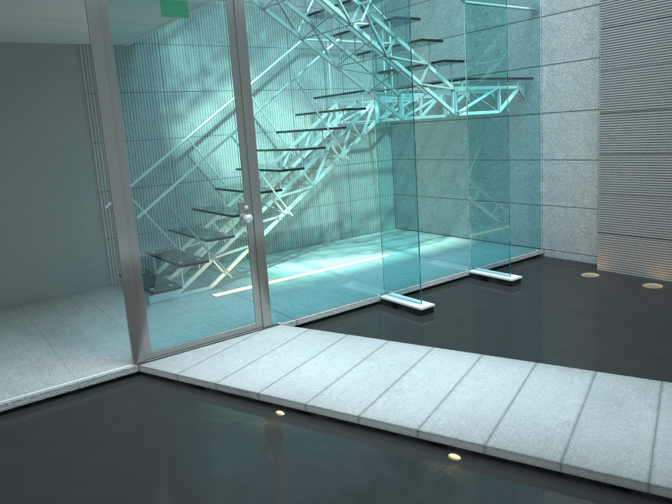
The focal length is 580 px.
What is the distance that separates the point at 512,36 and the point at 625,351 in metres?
2.80

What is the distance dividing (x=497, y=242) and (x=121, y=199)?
2789mm

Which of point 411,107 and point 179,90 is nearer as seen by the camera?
point 179,90

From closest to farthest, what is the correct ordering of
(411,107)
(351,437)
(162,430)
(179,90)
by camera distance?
(351,437) → (162,430) → (179,90) → (411,107)

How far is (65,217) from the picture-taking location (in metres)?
4.74

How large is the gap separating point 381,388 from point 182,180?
1567 mm

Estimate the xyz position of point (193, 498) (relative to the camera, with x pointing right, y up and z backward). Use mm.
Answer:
(-506, -946, -2064)

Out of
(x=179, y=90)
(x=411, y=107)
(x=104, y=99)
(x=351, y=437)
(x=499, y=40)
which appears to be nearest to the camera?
(x=351, y=437)

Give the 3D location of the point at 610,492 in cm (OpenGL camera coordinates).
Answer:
(92, -87, -195)

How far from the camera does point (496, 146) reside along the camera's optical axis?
4362mm

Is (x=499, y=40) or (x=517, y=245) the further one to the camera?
(x=517, y=245)

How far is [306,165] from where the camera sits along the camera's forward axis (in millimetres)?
3709

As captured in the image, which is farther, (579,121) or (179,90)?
(579,121)

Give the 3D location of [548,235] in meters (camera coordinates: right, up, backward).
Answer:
(1.91, -0.04, -5.22)

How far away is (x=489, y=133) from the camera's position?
440 cm

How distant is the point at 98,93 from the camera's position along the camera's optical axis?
9.60ft

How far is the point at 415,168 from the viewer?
3.75 metres

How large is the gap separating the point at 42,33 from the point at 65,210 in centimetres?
137

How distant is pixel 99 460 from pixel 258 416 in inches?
26.5

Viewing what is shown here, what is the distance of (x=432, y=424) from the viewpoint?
2344mm

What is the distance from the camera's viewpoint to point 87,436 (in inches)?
101

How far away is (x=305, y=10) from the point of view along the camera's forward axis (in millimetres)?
3590

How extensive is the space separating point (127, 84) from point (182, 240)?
2.89ft
